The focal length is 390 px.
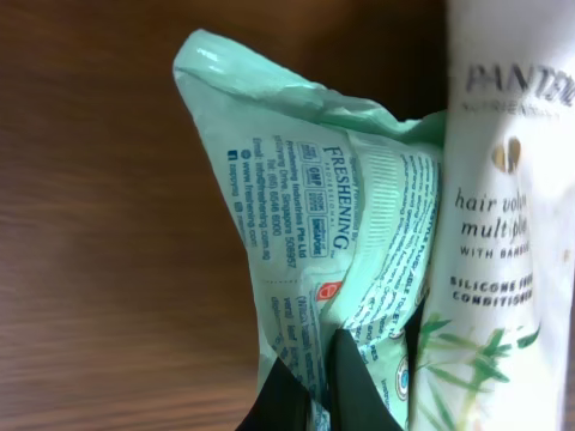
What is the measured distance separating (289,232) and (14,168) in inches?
3.18

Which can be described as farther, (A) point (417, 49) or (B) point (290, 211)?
(A) point (417, 49)

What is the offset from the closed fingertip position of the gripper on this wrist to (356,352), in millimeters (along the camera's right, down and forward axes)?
(7, -5, -13)

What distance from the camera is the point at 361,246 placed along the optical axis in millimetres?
83

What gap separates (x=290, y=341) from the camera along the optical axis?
78 mm

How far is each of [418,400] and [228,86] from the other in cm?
9.8

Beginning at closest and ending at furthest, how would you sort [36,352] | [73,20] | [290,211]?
[290,211] < [73,20] < [36,352]

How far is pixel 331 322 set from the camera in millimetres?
84

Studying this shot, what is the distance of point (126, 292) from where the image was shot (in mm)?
123

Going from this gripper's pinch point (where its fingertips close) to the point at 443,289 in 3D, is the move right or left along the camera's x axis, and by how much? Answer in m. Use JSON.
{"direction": "right", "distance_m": 0.032}

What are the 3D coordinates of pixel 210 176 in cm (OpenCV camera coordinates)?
(-2.2, -1.1, 11.7)

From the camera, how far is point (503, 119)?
82 mm

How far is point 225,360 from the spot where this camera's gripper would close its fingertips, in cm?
5.1

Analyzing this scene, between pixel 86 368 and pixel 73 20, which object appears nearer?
pixel 73 20

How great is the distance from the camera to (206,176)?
11.7cm

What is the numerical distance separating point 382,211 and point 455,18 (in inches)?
1.89

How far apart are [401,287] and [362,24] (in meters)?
0.07

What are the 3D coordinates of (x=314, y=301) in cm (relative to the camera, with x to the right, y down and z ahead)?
(0.6, 1.8, 8.0)

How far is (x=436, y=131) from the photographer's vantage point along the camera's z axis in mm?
95

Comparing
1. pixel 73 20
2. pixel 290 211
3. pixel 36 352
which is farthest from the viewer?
pixel 36 352

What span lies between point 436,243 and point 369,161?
3.0cm

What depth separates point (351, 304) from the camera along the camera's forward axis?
0.285 feet

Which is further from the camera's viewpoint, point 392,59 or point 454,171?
point 392,59

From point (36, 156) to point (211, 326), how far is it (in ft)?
0.23

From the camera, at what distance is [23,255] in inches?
4.57

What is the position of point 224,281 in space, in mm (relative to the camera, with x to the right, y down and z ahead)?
(-20, 21, 126)

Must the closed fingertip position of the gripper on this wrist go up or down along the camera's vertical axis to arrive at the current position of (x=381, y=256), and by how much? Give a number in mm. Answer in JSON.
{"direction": "up", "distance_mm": 25}
